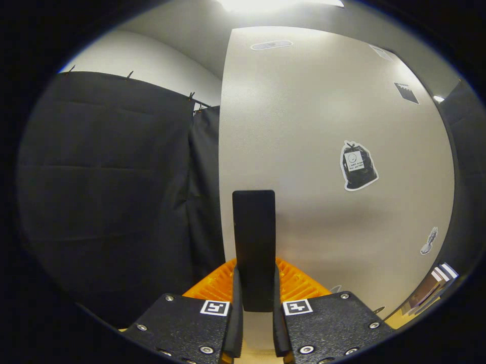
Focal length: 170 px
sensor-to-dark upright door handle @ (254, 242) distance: 11.6 cm
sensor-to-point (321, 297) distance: 5.7 cm
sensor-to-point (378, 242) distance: 11.1 cm
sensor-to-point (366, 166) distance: 12.3 cm
